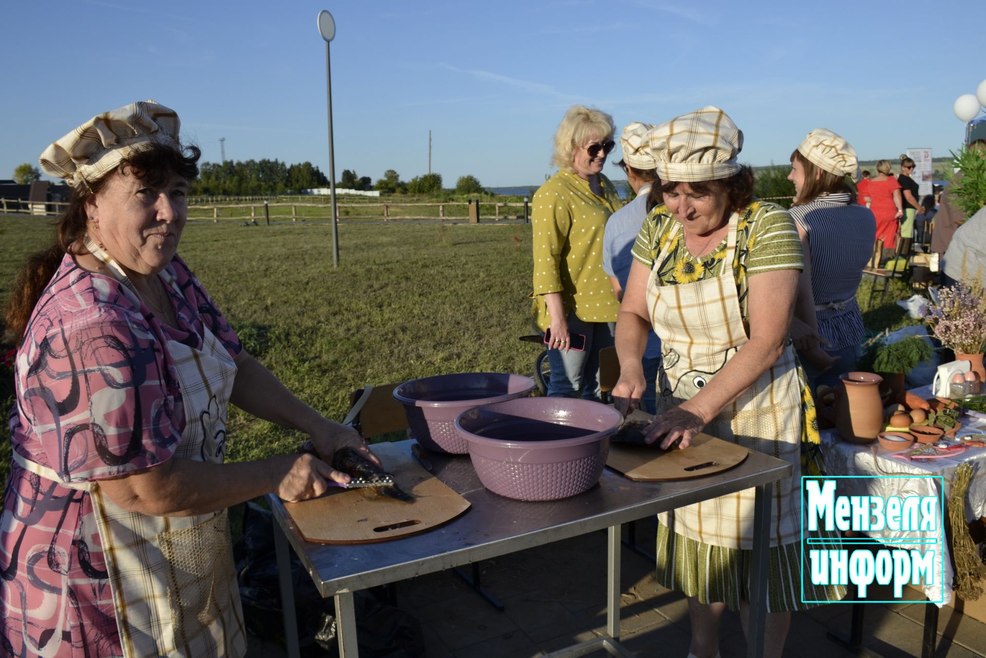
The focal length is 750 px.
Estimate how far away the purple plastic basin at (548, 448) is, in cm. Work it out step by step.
Edges: (454, 422), (622, 421)
Physical size ≈ 36.6 cm
Apparent size = √((622 − 454)² + (422 − 421)²) = 168 px
Depth = focal length × physical size / apparent size = 750 × 36.6 / 168 = 163.4 cm
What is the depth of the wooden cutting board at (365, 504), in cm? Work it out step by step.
Edges: (295, 525), (414, 443)
Physical size ≈ 30.5 cm
Apparent size = √((414 − 295)² + (525 − 443)²) = 145 px
Depth = focal length × physical size / apparent size = 750 × 30.5 / 145 = 157.8 cm
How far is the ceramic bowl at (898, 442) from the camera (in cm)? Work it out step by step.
Edges: (878, 441), (914, 441)
Physical size ≈ 13.3 cm
Apparent size = 914 − 878 = 36 px
Depth = focal length × physical size / apparent size = 750 × 13.3 / 36 = 277.1 cm
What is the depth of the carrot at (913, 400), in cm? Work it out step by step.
Edges: (899, 392), (930, 409)
Physical size ≈ 14.0 cm
Apparent size = √((930 − 899)² + (409 − 392)²) = 35 px
Depth = focal length × physical size / apparent size = 750 × 14.0 / 35 = 300.0 cm
